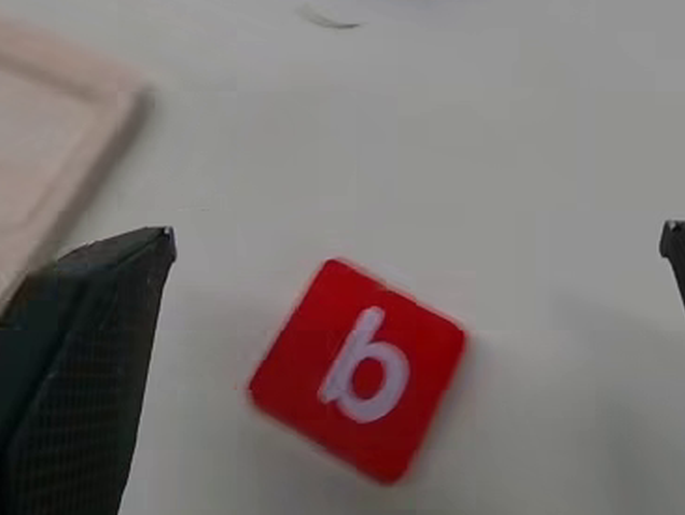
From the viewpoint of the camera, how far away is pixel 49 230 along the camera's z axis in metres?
0.145

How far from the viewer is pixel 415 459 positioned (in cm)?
13.6

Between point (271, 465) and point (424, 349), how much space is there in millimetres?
33

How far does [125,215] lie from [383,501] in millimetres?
73

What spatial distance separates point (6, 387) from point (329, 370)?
71 millimetres

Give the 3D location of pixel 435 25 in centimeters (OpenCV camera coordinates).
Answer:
(2.3, -5.6, 17.4)

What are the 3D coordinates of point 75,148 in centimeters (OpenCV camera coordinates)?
(-5.6, -2.3, 15.3)

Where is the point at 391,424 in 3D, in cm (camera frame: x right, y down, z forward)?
(0.8, 2.8, 12.8)

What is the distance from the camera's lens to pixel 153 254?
0.096 m

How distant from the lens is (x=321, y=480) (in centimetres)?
13.2

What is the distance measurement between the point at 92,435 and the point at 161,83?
4.05 inches

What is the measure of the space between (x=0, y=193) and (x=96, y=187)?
0.76 inches

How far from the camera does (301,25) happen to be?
17.0 cm

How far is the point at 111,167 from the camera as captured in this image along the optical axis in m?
0.151

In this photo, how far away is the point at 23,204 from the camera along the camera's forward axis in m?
0.148

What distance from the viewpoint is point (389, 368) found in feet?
0.430

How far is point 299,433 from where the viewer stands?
0.128 m

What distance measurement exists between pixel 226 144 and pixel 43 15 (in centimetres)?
5.4
